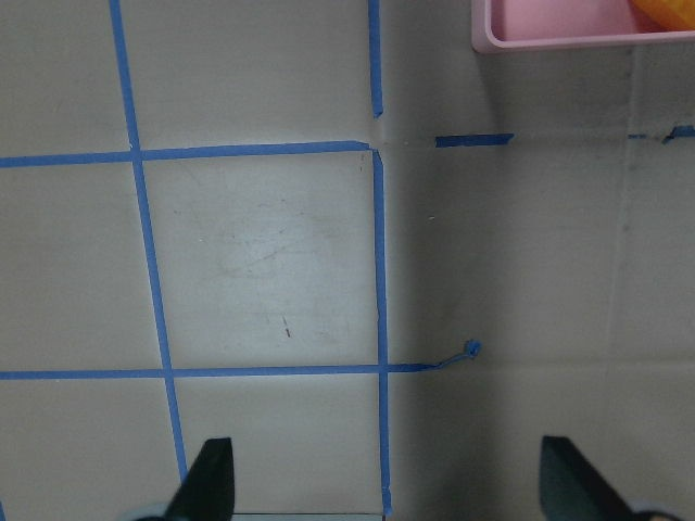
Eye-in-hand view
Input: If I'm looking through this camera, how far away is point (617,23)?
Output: 45.1 centimeters
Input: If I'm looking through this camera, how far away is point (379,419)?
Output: 56.7 centimeters
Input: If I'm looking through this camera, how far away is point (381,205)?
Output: 50.4 centimeters
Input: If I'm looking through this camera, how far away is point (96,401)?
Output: 57.6 centimeters
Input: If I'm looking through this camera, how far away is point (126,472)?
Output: 60.0 centimeters
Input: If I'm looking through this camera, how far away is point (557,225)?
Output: 50.2 centimeters
